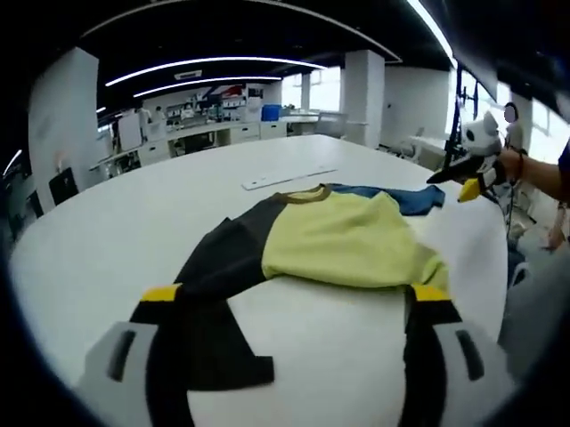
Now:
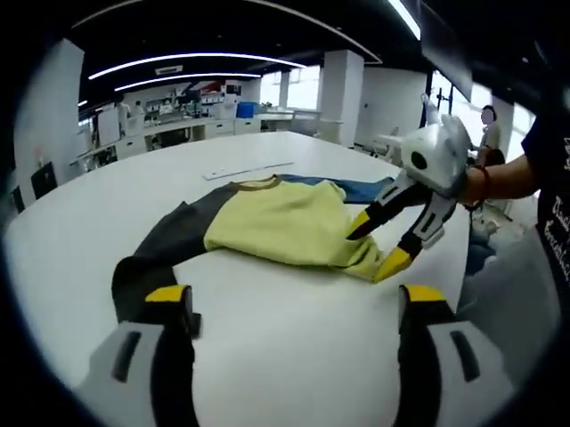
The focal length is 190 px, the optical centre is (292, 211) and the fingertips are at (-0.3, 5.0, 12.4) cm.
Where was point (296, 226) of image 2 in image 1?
[358, 244]
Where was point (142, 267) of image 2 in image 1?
[190, 300]
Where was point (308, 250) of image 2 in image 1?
[377, 272]
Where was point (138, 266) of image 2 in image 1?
[184, 299]
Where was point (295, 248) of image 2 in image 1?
[362, 270]
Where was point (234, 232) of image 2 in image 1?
[293, 255]
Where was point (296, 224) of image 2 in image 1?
[358, 242]
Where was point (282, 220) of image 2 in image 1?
[342, 237]
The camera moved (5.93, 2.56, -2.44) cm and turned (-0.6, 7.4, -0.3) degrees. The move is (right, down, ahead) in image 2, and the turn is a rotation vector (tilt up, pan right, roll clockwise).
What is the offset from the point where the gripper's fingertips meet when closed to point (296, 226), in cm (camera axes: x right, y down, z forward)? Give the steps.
In image 1: (358, 244)
Lens distortion: too large to triangulate
Depth by eye: about 28.1 cm
Right of the camera = (x - centre x) * depth / focal length = (296 - 292) * 28.1 / 190 = 0.6 cm
Down from the camera = (y - centre y) * depth / focal length = (226 - 211) * 28.1 / 190 = 2.2 cm
From the fingertips = (right, down, depth) - fingertips = (0.6, 2.2, 28.1) - (-0.3, 5.0, 12.4) = (0.9, -2.8, 15.7) cm
Between the fingers? no
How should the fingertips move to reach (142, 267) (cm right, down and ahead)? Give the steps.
In image 1: (190, 300)
Lens distortion: large, but it mostly cancels out here
Without the rotation = (190, 300) rotated by (0.6, -7.4, 0.3) degrees = (156, 304)
Parallax in y = 304 - 267 = 37 px
Pixels from centre = 304 - 211 = 93 px
Depth = (focal length * move down - pixels from centre * move ahead) / parallax = (190 * 2.56 - 93 * (-2.44)) / 37 = (486.4 - (-226.92)) / 37 = 713.32 / 37 = 19.3 cm
Right of the camera: about -20.8 cm
Down from the camera: about 7.8 cm
From the fingertips = (right, down, depth) - fingertips = (-20.8, 7.8, 19.3) - (-0.3, 5.0, 12.4) = (-20.5, 2.8, 6.9) cm
Between the fingers? no
